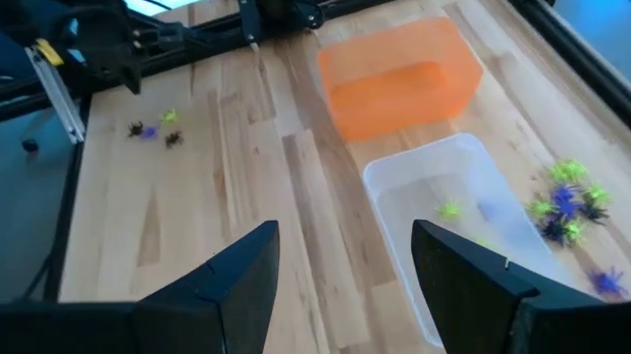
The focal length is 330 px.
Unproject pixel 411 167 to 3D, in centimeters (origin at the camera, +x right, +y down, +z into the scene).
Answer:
(11.1, -1.1, 38.2)

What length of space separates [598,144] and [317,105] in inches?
13.95

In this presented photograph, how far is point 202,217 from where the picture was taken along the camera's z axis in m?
0.430

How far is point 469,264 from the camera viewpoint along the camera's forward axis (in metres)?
0.072

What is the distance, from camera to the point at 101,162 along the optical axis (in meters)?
0.510

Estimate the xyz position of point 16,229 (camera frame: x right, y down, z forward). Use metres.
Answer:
(-1.400, 0.246, 1.550)

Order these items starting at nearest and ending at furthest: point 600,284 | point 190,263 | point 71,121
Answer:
point 600,284 → point 190,263 → point 71,121

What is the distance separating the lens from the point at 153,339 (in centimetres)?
3.8

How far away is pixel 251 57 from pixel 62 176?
359mm

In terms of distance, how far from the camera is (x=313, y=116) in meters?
0.480

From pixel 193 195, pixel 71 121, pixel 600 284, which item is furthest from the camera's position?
pixel 71 121

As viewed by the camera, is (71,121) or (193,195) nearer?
(193,195)

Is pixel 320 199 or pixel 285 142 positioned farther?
pixel 285 142

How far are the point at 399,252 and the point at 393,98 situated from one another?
223 mm

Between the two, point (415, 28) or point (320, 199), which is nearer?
point (320, 199)

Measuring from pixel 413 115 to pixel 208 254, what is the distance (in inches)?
12.14

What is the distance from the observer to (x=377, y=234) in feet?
1.242

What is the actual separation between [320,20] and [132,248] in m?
0.451

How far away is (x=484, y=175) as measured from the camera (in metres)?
0.351

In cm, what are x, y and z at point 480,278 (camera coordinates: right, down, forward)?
(3.4, 2.1, 6.8)

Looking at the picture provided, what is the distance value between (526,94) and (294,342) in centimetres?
42.5

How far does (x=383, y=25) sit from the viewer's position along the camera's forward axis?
0.549 m

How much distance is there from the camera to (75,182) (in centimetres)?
49.9
